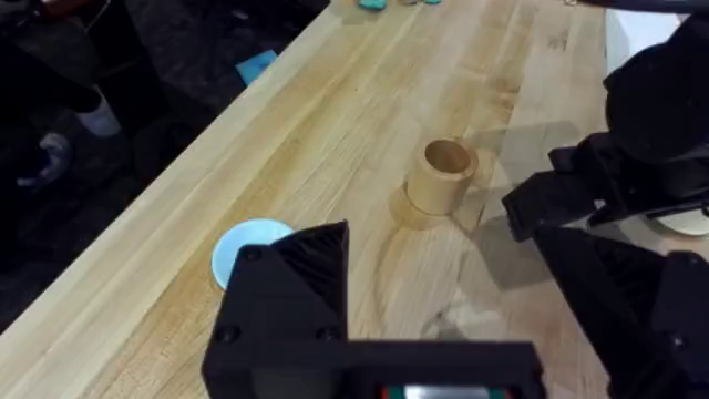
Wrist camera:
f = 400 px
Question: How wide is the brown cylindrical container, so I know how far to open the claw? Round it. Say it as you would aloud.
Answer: five centimetres

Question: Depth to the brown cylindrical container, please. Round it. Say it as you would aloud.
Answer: thirty-seven centimetres

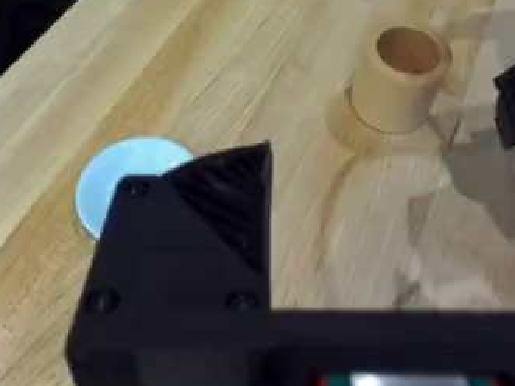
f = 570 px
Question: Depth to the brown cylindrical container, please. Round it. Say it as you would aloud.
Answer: forty-one centimetres

